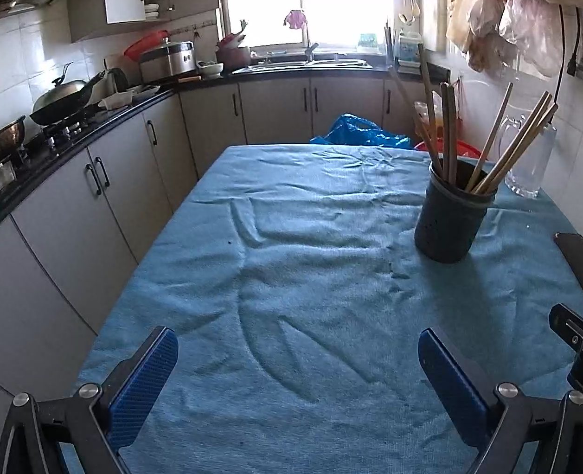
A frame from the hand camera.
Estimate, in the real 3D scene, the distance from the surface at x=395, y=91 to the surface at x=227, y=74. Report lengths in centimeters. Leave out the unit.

88.1

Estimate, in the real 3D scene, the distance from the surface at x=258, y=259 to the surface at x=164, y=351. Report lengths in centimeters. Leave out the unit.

22.9

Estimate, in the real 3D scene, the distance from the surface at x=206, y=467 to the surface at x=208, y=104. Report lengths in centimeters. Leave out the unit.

156.9

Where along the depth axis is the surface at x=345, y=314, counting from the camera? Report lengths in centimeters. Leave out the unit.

26.1

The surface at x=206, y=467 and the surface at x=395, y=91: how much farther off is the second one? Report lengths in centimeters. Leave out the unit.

107.2

